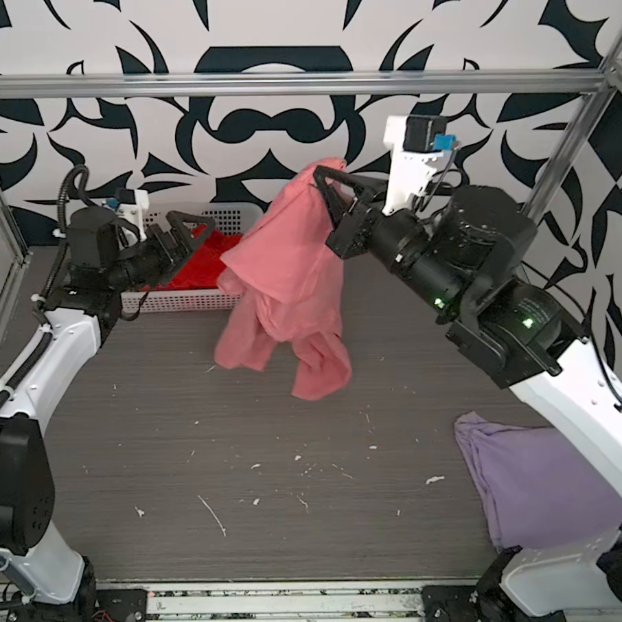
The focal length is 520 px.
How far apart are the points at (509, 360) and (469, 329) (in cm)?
3.9
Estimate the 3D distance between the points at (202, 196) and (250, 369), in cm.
41.0
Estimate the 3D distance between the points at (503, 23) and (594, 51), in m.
0.19
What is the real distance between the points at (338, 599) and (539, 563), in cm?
29.7
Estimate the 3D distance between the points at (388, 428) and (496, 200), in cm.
62.3
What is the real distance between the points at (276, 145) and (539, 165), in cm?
56.7
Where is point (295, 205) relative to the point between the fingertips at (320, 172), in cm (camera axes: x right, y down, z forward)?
-2.4, 3.0, 3.1
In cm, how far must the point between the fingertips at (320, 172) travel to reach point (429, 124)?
14.0
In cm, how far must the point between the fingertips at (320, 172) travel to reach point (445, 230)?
18.1
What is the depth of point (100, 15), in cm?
87.6
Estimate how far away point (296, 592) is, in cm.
78.5
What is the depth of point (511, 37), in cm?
90.5
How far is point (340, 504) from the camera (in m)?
0.86
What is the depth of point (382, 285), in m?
1.20
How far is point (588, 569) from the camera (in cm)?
50.9
